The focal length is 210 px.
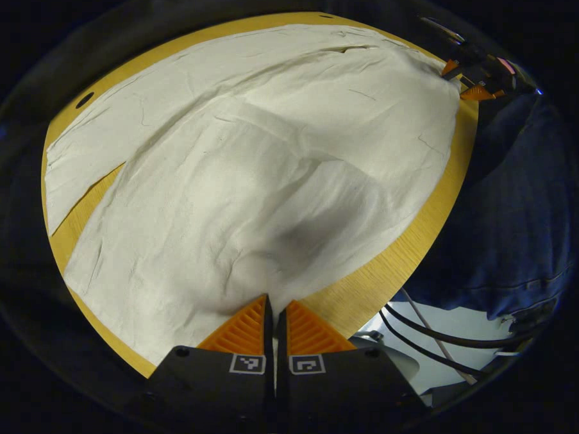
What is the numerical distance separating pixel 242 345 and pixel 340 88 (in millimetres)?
253

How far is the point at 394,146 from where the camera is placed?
15.2 centimetres

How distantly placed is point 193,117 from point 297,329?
0.20m

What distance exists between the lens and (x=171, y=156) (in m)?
0.14

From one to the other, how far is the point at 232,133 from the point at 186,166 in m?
0.05

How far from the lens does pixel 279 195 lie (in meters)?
0.14

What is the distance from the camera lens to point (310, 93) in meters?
0.17

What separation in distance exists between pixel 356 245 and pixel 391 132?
12.2 cm

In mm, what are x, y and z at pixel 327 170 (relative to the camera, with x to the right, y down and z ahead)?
(28, -37, 140)

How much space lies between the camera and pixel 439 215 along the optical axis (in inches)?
5.49

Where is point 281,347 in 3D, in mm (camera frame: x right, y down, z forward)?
(-2, 70, 79)

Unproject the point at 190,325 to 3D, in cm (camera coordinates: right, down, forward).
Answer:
(-6.8, 8.7, 11.3)

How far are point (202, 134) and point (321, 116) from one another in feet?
0.34

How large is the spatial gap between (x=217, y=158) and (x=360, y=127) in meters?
0.12

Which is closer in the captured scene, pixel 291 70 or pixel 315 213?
pixel 315 213

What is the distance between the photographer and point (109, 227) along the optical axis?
0.12 meters

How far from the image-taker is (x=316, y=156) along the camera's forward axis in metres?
0.14

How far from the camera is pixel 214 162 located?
13.9cm

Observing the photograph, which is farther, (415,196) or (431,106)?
(431,106)

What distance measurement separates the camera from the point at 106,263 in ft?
0.38
